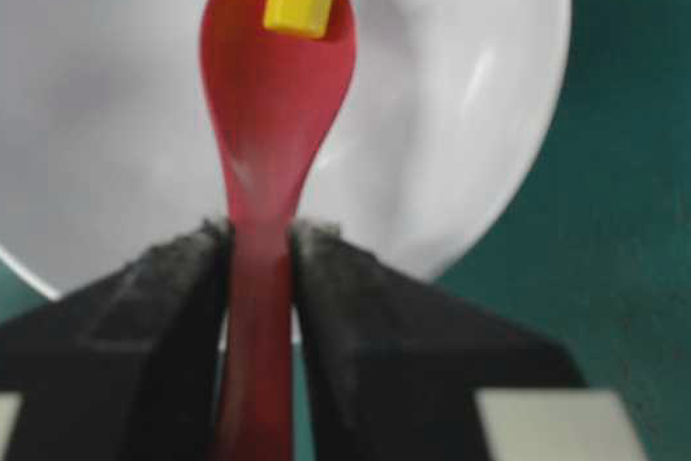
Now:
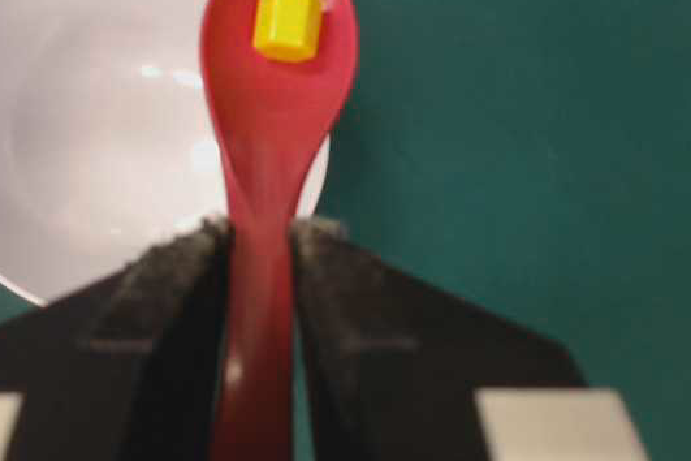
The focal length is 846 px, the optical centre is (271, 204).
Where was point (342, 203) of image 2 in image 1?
[600, 39]
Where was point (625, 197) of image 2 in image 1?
out of view
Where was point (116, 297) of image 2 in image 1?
on the gripper
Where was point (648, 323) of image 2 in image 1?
out of view
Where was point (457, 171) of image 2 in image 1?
out of view
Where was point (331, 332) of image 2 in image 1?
on the gripper
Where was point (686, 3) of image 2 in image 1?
out of view
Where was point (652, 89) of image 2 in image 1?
out of view
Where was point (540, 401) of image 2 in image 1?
on the gripper
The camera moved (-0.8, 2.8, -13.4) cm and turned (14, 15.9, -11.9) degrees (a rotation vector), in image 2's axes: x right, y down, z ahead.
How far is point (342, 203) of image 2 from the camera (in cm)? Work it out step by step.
In image 1: (600, 39)
Lens distortion: small
Corrected for the turn = (600, 39) rotated by (-14, -15.9, 11.9) degrees = (353, 294)
Disparity in y = 294 − 203 = 91 px
Pixels from centre = 294 − 204 = 90 px
Depth = (focal length × move down − pixels from centre × move ahead) / disparity = (846 × 2.8 − 90 × (-13.4)) / 91 = (2368.8 − (-1206)) / 91 = 3574.8 / 91 = 39.3 cm
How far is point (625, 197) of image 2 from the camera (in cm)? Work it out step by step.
In image 1: out of view, so can't triangulate
Estimated depth ≈ 42.3 cm
